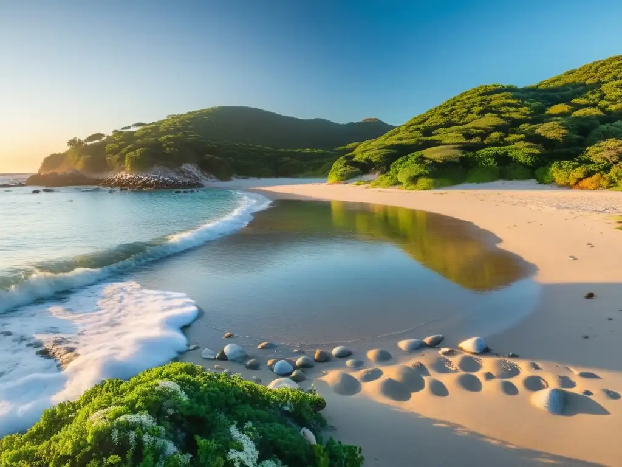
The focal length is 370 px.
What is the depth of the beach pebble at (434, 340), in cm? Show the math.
Edges: (424, 344), (443, 336)
Actual size: about 24.0 cm
Apparent size = sqrt((443 - 424)^2 + (344 - 336)^2) = 21 px
Depth = focal length * actual size / apparent size = 370 * 24.0 / 21 = 422.9 cm
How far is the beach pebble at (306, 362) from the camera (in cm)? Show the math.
Edges: (295, 363), (314, 361)
Actual size: about 20.7 cm
Apparent size = sqrt((314 - 295)^2 + (363 - 361)^2) = 19 px
Depth = focal length * actual size / apparent size = 370 * 20.7 / 19 = 403.1 cm
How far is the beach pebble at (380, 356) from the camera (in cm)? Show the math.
Edges: (366, 356), (392, 356)
Actual size: about 28.4 cm
Apparent size = 392 - 366 = 26 px
Depth = focal length * actual size / apparent size = 370 * 28.4 / 26 = 404.2 cm
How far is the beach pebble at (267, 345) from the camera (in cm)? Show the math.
Edges: (257, 346), (277, 345)
Actual size: about 24.9 cm
Apparent size = sqrt((277 - 257)^2 + (346 - 345)^2) = 20 px
Depth = focal length * actual size / apparent size = 370 * 24.9 / 20 = 460.6 cm
